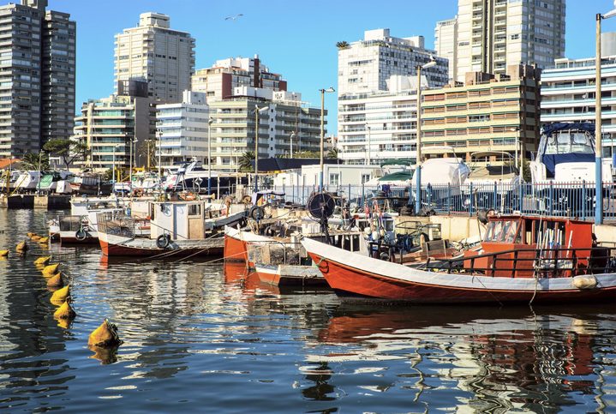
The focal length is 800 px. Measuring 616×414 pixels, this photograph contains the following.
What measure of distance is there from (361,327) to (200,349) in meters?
4.88

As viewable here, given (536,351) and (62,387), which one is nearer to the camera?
(62,387)

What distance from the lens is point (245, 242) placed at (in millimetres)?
35062

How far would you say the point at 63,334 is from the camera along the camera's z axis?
814 inches

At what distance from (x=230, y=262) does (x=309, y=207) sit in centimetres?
1087

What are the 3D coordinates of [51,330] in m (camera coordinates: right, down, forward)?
(-6.84, 3.29, 21.23)

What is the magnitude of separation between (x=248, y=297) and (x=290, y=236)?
5.35 m

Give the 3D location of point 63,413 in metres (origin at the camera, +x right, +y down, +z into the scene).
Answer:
(-4.29, 3.63, 13.98)

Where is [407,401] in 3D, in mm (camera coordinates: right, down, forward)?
(1820, 3562, 14562)

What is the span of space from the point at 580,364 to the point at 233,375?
7.58 metres

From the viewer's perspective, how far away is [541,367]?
56.1 ft

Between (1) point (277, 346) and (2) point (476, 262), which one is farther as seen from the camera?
(2) point (476, 262)

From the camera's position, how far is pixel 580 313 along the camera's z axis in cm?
2364

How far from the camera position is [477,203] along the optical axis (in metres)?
40.8

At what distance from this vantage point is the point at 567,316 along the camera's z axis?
23.1m

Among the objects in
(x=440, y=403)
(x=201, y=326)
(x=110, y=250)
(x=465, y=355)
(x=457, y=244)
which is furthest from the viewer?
(x=110, y=250)

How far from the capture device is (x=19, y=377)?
53.5ft

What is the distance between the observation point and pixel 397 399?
14.7 m

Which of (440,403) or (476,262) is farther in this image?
(476,262)

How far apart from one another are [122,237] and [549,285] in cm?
2494

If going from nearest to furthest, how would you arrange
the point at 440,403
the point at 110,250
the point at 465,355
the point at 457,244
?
the point at 440,403, the point at 465,355, the point at 457,244, the point at 110,250

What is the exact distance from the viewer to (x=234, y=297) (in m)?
27.9

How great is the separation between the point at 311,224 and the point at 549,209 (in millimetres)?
11094
